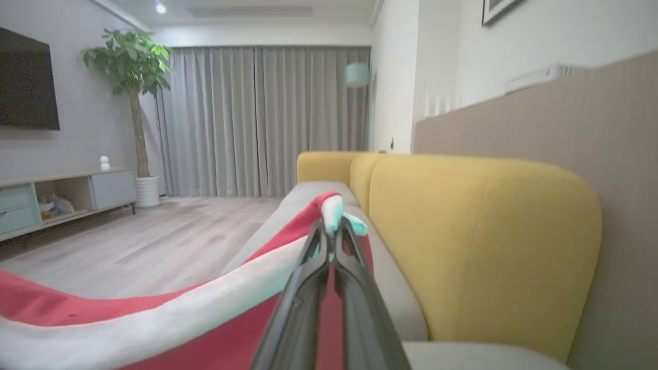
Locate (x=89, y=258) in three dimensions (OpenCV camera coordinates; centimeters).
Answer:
(-156.6, 34.3, 160.5)

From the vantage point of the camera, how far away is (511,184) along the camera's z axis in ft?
1.598

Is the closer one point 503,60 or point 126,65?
point 503,60

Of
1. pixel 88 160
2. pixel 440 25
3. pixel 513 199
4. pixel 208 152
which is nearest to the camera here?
pixel 513 199

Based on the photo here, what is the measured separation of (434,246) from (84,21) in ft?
12.196

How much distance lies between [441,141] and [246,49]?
315.3 cm

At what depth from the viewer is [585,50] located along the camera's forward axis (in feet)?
2.586

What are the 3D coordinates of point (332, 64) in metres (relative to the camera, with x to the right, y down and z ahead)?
(0.047, -1.905, 3.394)

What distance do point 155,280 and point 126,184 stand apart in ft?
5.568

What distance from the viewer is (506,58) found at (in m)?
1.179

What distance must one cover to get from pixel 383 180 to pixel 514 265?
0.775m

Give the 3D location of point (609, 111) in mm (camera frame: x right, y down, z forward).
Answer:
(588, -200, 501)

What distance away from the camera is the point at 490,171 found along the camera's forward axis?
52.3 centimetres

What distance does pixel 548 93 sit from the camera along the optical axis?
0.658 metres

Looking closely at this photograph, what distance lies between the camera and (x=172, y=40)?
3.235 meters

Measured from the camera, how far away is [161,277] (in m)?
1.400

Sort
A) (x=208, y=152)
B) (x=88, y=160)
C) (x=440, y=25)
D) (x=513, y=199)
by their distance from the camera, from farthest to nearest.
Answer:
1. (x=208, y=152)
2. (x=88, y=160)
3. (x=440, y=25)
4. (x=513, y=199)

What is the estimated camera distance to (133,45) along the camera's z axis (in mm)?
2565

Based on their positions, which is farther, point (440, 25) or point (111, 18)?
point (111, 18)

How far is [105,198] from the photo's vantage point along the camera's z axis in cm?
228.0

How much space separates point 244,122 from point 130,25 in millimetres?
1683

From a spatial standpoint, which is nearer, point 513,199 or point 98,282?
point 513,199

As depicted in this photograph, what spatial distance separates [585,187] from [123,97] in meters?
3.954
